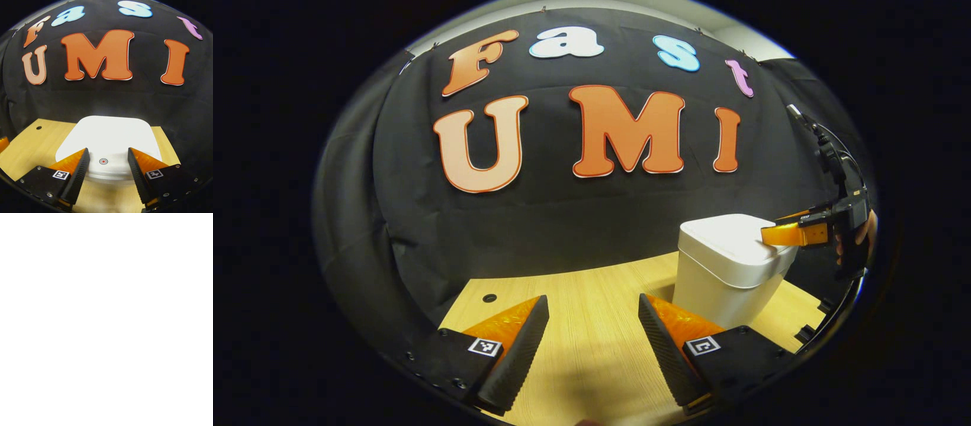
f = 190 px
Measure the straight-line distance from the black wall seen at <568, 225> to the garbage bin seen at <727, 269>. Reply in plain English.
Around 453mm.

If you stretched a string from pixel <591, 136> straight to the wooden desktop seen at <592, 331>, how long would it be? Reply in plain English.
It's about 568mm.

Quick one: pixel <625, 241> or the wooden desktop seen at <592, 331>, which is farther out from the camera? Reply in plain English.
Pixel <625, 241>, it's more distant.

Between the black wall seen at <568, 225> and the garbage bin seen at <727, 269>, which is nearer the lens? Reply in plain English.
It's the garbage bin.

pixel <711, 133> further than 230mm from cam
Yep.

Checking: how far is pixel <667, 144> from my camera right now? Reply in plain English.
Close to 518mm.

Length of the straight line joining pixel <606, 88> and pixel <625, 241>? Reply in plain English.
Straight line: 559mm.

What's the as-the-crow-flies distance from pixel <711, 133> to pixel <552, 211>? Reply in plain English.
It's about 650mm.

